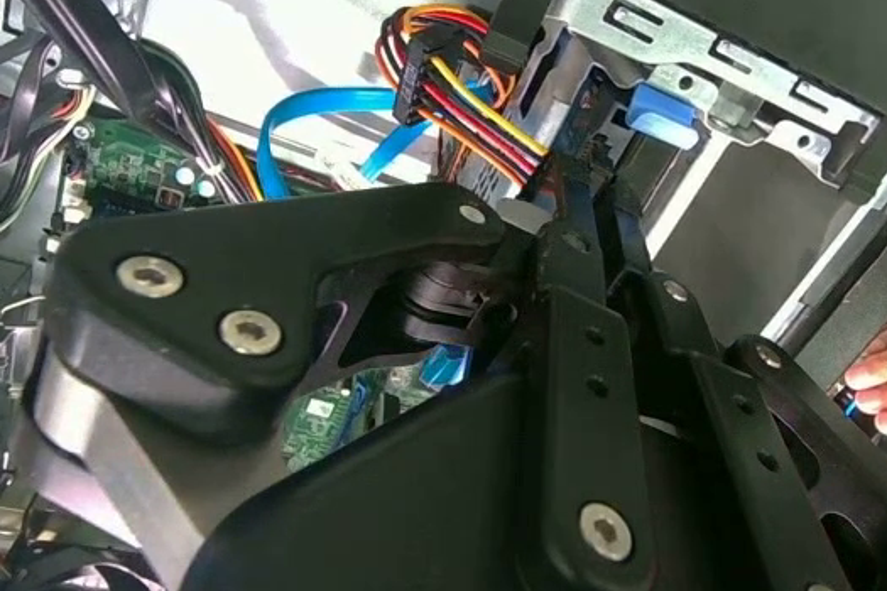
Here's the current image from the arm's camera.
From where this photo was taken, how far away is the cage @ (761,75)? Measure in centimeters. About 14.4 cm.
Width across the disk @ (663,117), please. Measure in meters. About 0.010 m.
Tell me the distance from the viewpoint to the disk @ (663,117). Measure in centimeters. About 15.4 cm.
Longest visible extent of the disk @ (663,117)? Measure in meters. About 0.017 m.
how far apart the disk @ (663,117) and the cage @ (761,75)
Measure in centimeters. About 2.3 cm.
